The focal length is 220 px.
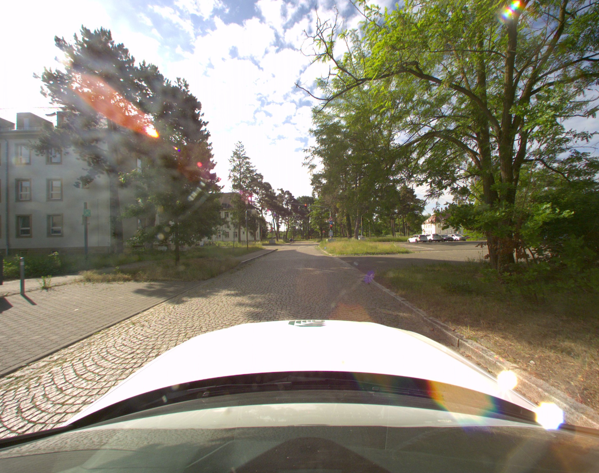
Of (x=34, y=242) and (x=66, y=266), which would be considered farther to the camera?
(x=34, y=242)

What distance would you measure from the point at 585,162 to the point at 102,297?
1435cm

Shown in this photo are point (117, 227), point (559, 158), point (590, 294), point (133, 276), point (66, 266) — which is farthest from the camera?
point (117, 227)

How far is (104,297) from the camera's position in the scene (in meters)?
6.44

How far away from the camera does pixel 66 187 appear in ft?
71.2

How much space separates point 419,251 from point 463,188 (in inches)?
713

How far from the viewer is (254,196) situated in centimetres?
5460

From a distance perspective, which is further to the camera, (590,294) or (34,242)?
(34,242)

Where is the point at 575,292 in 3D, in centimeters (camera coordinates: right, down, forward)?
(581, 121, 479)

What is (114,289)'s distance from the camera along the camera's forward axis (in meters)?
7.52

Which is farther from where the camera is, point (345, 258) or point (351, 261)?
point (345, 258)

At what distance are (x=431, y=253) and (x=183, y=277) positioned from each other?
669 inches

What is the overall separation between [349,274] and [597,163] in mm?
7753

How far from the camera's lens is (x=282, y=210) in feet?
192

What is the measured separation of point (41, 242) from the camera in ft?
71.1

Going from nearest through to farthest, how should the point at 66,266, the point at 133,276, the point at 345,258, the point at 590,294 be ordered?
the point at 590,294 < the point at 133,276 < the point at 66,266 < the point at 345,258

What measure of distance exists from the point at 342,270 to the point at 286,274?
2893 mm

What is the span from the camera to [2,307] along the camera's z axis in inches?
221

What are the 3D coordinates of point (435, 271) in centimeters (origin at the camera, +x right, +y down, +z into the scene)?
(444, 121, 757)

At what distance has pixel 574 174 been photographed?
6.69m

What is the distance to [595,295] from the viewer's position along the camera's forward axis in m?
4.54

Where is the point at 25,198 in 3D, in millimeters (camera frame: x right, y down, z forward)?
(-28190, -3642, 22754)

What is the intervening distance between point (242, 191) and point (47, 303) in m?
48.3
